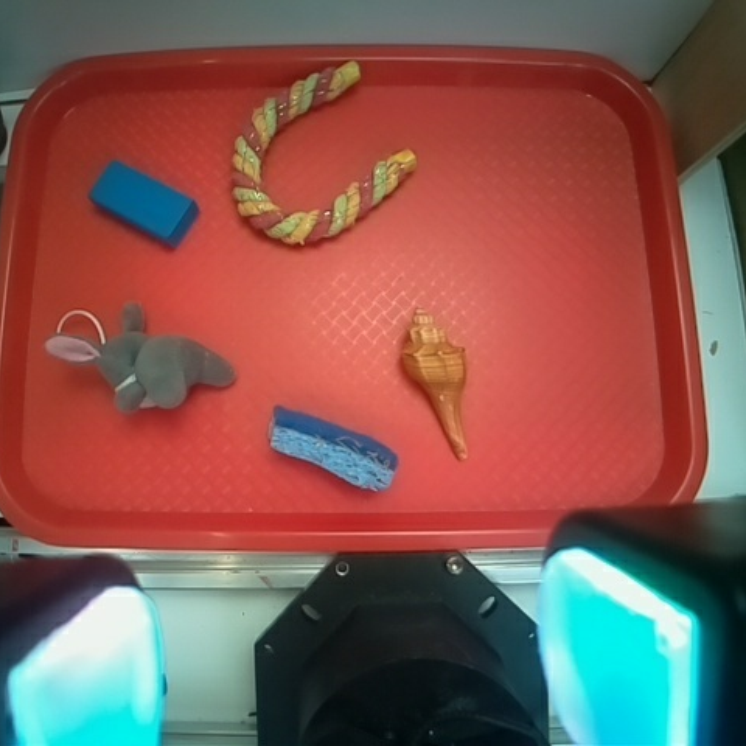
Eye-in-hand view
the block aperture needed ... 3.0 centimetres
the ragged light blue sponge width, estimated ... 2.4 centimetres
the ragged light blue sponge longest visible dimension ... 7.0 centimetres
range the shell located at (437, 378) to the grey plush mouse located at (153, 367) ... 14.9 centimetres
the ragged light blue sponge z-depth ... 26.5 centimetres
